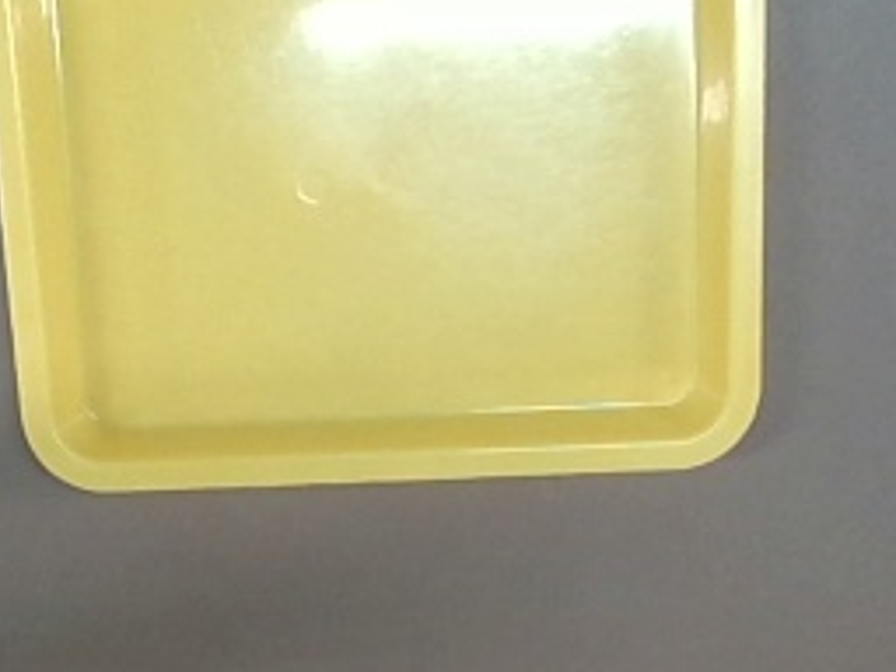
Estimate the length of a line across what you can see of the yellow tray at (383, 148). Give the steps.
Physical size ≈ 32.9 cm
Opposite edges: (1, 189), (760, 154)
Size in the image = √((760 − 1)² + (189 − 154)²) = 760 px
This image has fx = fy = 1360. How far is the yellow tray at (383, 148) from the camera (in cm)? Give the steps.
Depth = focal length × physical size / size in the image = 1360 × 32.9 / 760 = 58.9 cm
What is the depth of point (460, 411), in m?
0.634
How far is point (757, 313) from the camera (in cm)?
59.4
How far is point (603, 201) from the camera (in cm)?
61.0
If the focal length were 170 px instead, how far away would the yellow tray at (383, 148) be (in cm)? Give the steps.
Depth = focal length × physical size / size in the image = 170 × 32.9 / 760 = 7.4 cm
